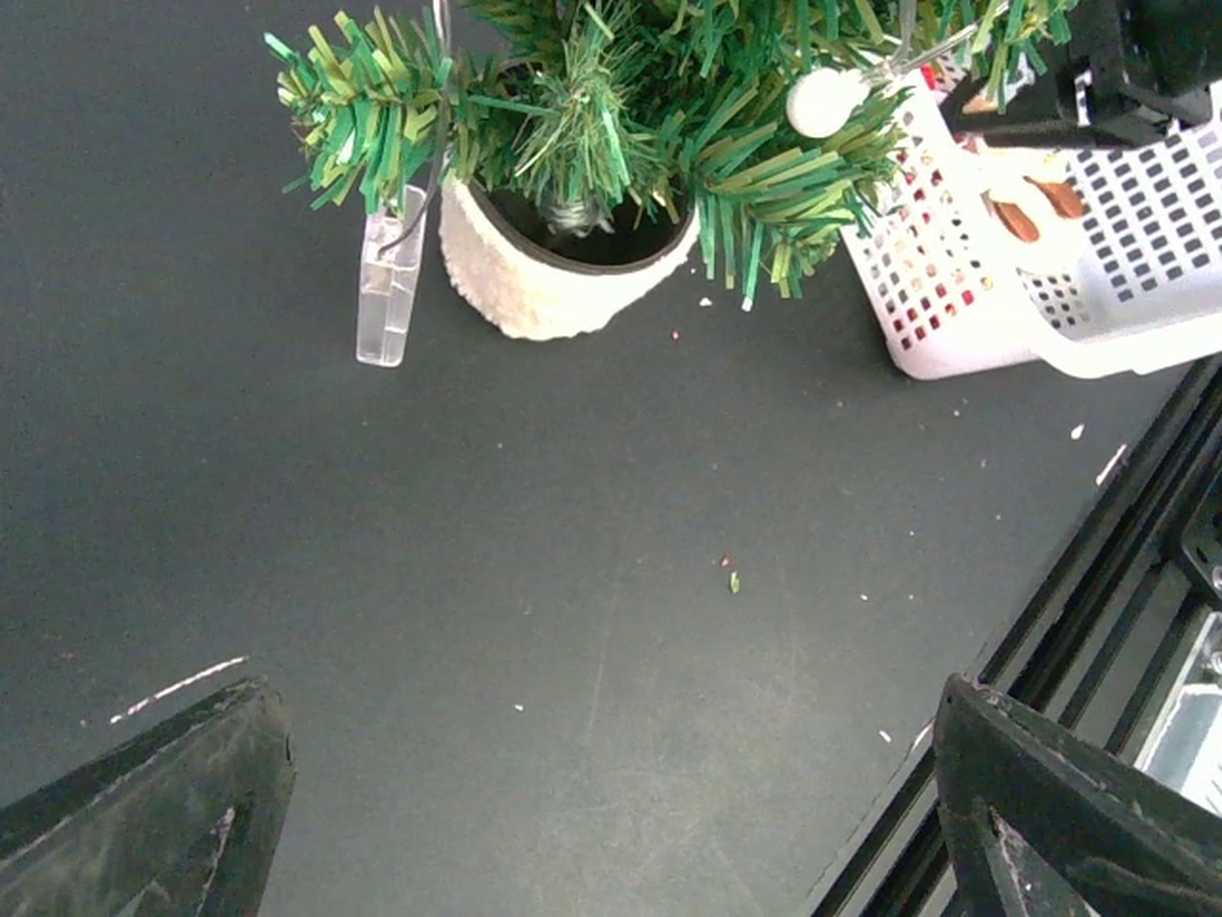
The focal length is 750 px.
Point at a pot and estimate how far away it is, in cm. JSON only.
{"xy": [541, 295], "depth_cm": 28.6}
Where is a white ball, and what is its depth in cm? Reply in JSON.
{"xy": [821, 104], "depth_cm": 17.5}
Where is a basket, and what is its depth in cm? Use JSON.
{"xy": [1135, 306], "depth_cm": 46.5}
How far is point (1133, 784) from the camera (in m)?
0.064
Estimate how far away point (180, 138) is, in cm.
30.1
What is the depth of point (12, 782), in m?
0.223
